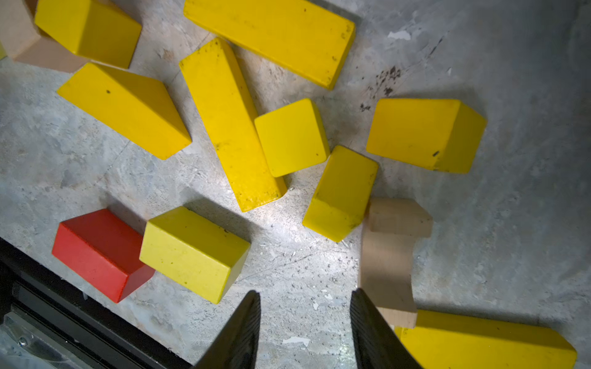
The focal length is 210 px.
### If my eyes are on the short yellow brick at <335, 213> and I'm where the camera is, should I glance left or right to spot the yellow block at <126, 99>?
left

### If your eyes travel down the frame, which of the bare wooden block at <401, 220> or the yellow block at <126, 99> is the final one they meet?
the bare wooden block

### Scanning the photo bottom row first and moving up, which gets encountered earlier, the short yellow brick at <335, 213> or the yellow block at <126, 99>?
the short yellow brick

### Would a robot be mistaken if it reported that the yellow block at <126, 99> appears right of the bare wooden block at <401, 220> in the camera image?
yes

### To get the bare wooden block at <401, 220> out of the picture by the longest sideways route, do I slide it right or left?
left

